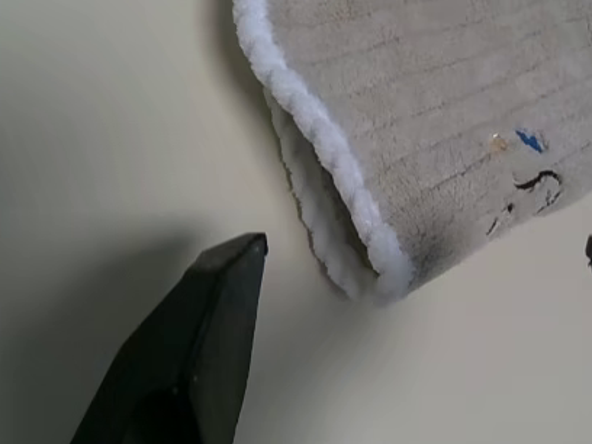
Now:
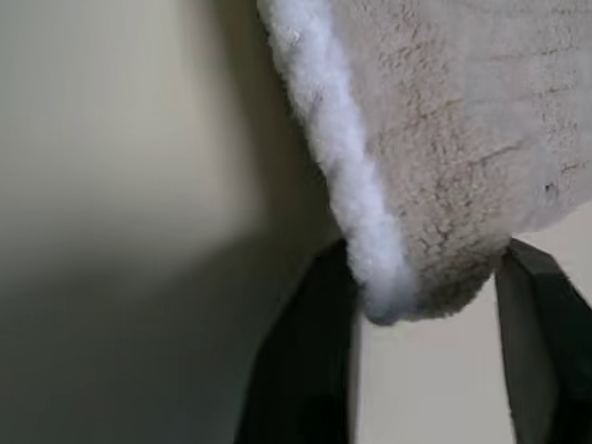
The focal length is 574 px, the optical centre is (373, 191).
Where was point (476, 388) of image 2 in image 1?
[551, 386]
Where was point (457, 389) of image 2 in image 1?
[529, 390]
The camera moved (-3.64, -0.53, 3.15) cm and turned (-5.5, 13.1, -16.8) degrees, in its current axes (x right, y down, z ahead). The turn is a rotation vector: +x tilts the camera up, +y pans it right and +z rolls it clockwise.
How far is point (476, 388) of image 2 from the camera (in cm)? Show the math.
Same point in image 1: (551, 386)
Lens distortion: small
Corrected for the turn = (551, 386) rotated by (5.5, -13.1, 16.8) degrees = (362, 343)
Shift in x = 362 - 476 = -114 px
Pixels from centre = 362 - 373 = -11 px
Depth = (focal length * move right - pixels from centre * move ahead) / shift = (574 * (-3.64) - (-11) * 3.15) / (-114) = (-2089.36 - (-34.65)) / (-114) = -2054.71 / (-114) = 18.0 cm
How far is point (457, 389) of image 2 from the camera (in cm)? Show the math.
Same point in image 1: (529, 390)
Lens distortion: small
Corrected for the turn = (529, 390) rotated by (5.5, -13.1, 16.8) degrees = (341, 342)
Shift in x = 341 - 457 = -116 px
Pixels from centre = 341 - 373 = -32 px
Depth = (focal length * move right - pixels from centre * move ahead) / shift = (574 * (-3.64) - (-32) * 3.15) / (-116) = (-2089.36 - (-100.8)) / (-116) = -1988.56 / (-116) = 17.1 cm
